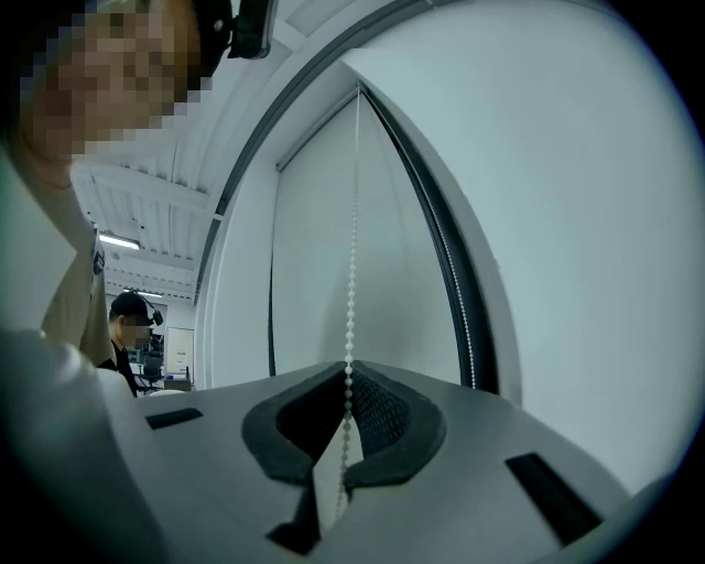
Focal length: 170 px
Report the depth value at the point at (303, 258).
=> 59.5 cm, roughly.
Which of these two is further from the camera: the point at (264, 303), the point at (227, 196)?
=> The point at (227, 196), by depth.
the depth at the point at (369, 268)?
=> 39.4 cm.
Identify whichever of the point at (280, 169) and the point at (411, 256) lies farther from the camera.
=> That would be the point at (280, 169).
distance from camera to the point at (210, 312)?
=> Estimated at 118.3 cm.
